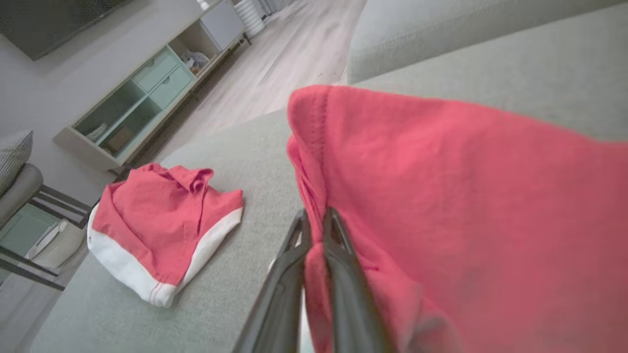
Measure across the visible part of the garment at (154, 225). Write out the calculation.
Real size ≈ 14.1 cm
Edges: (113, 275), (202, 169)
Apparent size = √((202 − 113)² + (275 − 169)²) = 138 px
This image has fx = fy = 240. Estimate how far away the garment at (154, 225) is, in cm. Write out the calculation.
Depth = focal length × real size / apparent size = 240 × 14.1 / 138 = 24.5 cm
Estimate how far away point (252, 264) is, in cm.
18.4
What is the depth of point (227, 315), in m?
0.169
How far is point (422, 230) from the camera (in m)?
0.103
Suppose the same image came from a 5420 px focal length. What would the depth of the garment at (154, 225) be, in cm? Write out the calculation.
Depth = focal length × real size / apparent size = 5420 × 14.1 / 138 = 553.8 cm
